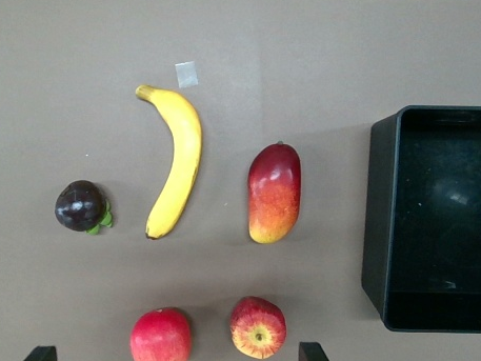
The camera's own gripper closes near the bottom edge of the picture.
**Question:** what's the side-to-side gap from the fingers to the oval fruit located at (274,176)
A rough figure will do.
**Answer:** Around 3 inches to the right.

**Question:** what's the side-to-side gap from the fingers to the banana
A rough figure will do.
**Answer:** Around 1 inch to the left.

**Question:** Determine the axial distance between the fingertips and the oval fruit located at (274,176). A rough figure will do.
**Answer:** Close to 12 inches.

